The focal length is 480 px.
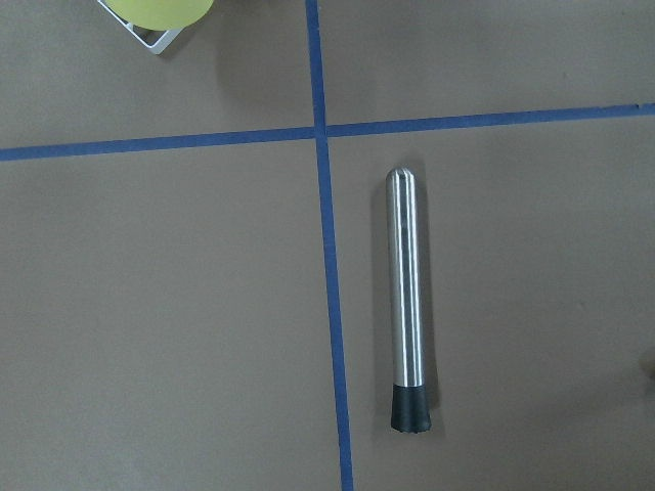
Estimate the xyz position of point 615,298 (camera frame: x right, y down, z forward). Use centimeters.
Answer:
(24.2, 4.2, 40.0)

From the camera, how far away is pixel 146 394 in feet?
1.295

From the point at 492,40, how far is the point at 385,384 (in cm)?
29.9

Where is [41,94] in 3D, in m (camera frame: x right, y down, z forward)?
(-0.234, -0.126, 0.387)

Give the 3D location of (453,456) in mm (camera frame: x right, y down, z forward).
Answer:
(106, 176, 401)

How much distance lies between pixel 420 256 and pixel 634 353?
200mm

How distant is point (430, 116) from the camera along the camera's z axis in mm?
394

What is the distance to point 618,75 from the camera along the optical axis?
15.59 inches

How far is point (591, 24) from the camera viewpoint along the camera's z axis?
1.294 ft

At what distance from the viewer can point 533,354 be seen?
400 mm

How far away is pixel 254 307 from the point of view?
39.5cm

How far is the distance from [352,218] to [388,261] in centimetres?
4.6

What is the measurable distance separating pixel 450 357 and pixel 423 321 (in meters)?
0.038

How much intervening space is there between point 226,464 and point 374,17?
1.280 ft

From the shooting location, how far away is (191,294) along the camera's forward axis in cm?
39.3

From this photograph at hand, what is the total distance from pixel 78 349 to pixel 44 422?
68 mm

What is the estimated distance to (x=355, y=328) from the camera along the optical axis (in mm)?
397

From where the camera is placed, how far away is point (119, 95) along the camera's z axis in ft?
1.274
